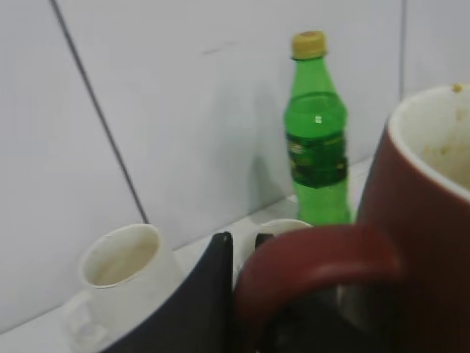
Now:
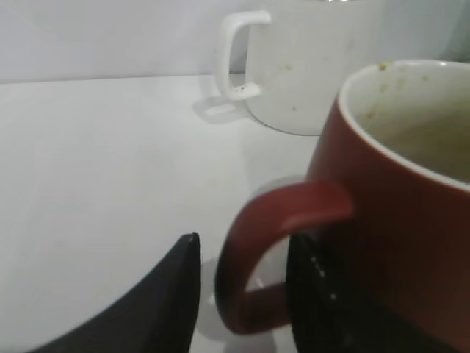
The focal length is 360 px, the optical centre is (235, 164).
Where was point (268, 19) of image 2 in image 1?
[95, 297]
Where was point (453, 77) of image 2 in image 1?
out of view
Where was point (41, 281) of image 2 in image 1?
out of view
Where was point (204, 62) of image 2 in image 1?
[79, 290]
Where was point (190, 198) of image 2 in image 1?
out of view
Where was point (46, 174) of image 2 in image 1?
out of view
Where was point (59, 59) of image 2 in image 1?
out of view
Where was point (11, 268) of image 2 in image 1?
out of view
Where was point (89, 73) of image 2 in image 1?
out of view
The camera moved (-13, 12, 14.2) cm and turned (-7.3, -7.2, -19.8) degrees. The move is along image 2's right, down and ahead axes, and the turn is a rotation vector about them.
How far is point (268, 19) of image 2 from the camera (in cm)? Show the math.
Same point in image 1: (95, 297)
Lens distortion: small
With the camera's turn undone = (95, 297) rotated by (7.3, 7.2, 19.8) degrees = (121, 200)
Disparity in y = 200 - 19 = 181 px
Pixels from centre = 200 - 164 = 36 px
Depth = (focal length · move down - pixels from centre · move ahead) / disparity = (360 · 12 - 36 · 14.2) / 181 = (4320 - 511.2) / 181 = 3808.8 / 181 = 21.0 cm
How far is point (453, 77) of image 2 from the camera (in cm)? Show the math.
Same point in image 1: out of view, so can't triangulate
Estimated depth ≈ 12.9 cm
